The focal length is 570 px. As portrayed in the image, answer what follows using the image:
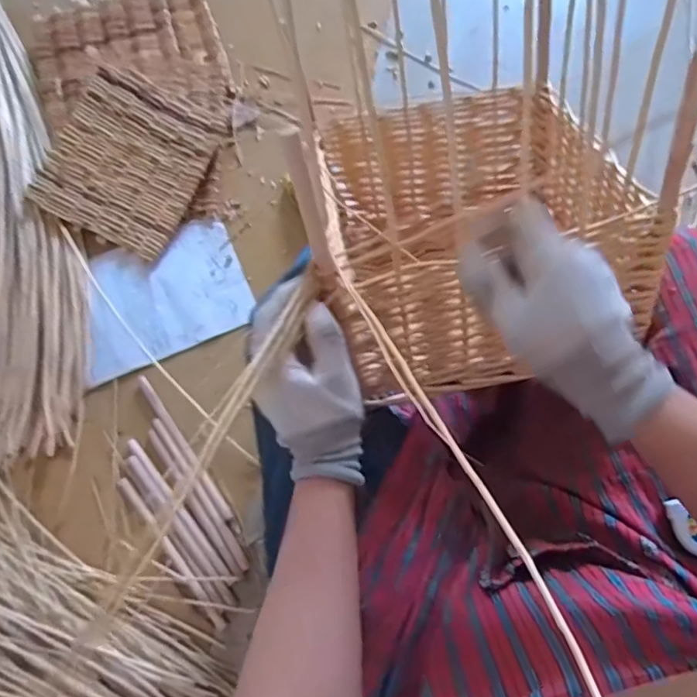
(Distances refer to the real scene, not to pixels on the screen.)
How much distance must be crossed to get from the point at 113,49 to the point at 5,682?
101.6 cm

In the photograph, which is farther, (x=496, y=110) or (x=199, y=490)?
(x=199, y=490)

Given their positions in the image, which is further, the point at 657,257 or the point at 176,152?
the point at 176,152

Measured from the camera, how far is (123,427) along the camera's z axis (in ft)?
3.021

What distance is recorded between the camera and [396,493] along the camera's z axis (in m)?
0.486

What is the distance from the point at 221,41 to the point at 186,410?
70.2cm

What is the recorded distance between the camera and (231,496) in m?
0.873

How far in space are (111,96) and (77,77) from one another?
0.107m

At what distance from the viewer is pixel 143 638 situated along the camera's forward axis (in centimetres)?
79.1

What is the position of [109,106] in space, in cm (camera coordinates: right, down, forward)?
(-40.5, -41.1, 102.0)

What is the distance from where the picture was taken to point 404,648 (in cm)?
42.9

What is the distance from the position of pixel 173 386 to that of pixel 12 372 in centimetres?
25.9

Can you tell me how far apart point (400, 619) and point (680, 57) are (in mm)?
1106

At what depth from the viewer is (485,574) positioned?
470mm

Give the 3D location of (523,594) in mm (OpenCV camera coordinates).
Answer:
(136, 190, 421)

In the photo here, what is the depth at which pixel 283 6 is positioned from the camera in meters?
1.150

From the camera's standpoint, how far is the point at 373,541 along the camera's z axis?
18.61 inches

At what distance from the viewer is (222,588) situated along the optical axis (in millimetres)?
829

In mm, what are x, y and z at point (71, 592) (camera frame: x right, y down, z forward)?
(-390, 348, 820)

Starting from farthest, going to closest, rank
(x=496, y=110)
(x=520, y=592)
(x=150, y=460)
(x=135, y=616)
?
1. (x=150, y=460)
2. (x=135, y=616)
3. (x=496, y=110)
4. (x=520, y=592)

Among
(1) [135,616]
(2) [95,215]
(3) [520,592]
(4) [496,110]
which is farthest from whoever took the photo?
(2) [95,215]

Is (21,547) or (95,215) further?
(95,215)

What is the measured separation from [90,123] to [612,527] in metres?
1.020
